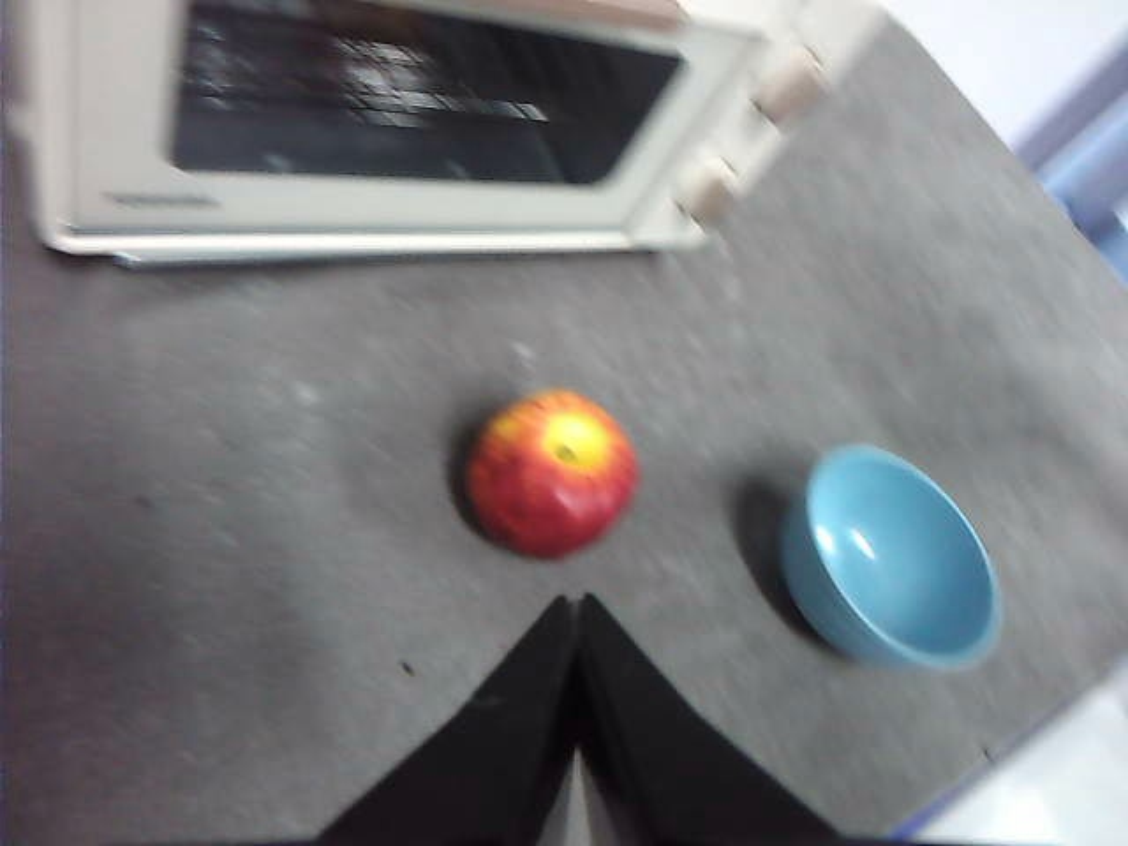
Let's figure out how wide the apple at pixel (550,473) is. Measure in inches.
Around 3.2 in, I'd say.

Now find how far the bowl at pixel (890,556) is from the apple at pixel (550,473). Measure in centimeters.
23.9 cm

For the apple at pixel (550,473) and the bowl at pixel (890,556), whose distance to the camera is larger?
The bowl is deeper.

